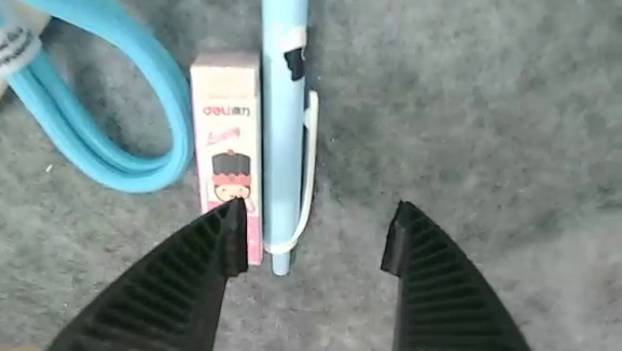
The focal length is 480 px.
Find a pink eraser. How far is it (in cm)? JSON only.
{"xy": [225, 127], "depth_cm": 12.2}
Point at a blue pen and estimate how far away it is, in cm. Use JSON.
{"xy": [287, 9], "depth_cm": 11.6}
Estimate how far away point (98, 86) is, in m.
0.134
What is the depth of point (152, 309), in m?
0.091
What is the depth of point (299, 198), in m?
0.141
